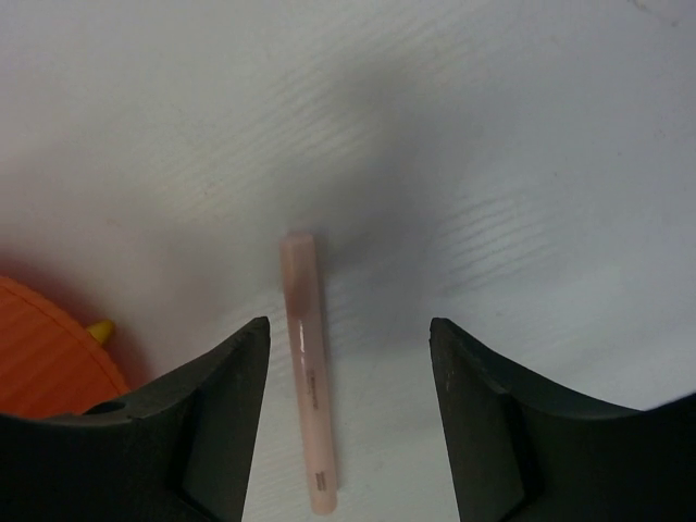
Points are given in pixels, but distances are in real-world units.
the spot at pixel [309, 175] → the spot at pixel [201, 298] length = 64 millimeters.
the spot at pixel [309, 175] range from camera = 146 millimeters.
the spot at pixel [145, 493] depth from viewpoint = 62 millimeters.
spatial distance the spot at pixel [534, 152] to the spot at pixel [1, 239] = 194 millimeters.
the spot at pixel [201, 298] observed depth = 164 millimeters.
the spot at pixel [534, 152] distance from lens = 141 millimeters.
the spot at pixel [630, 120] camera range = 137 millimeters.
